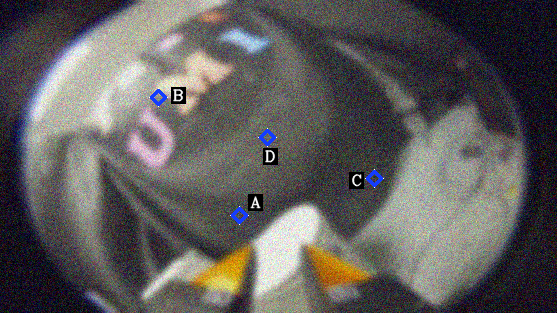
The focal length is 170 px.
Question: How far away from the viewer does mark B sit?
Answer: ~27.6 inches

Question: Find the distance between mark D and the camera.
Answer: ~26.1 inches

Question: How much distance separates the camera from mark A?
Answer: ~25.8 inches

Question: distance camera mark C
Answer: ~26.8 inches

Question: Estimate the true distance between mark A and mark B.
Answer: ~33.3 inches

